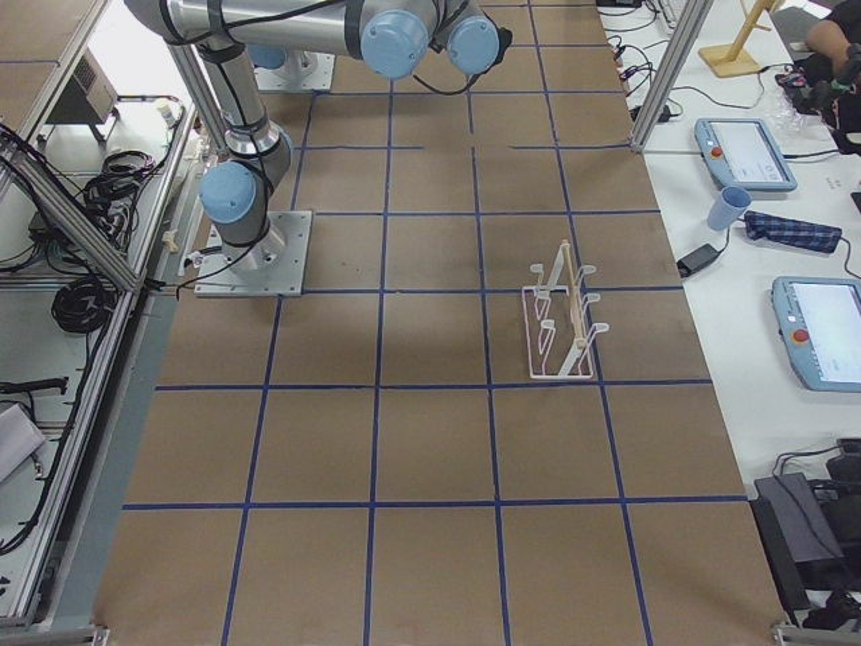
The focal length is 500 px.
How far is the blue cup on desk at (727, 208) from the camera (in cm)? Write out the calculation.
True size ≈ 12.7 cm
Endpoints: (711, 227), (743, 189)
Apparent size = √((743 − 711)² + (227 − 189)²) = 50 px
Distance from the camera = focal length × true size ÷ apparent size = 500 × 12.7 ÷ 50 = 127.0 cm
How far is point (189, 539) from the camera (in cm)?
91.7
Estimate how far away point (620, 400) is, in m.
1.044
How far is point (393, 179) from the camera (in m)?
1.361
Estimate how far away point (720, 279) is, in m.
1.284
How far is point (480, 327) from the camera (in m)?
1.134
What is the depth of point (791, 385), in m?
1.139
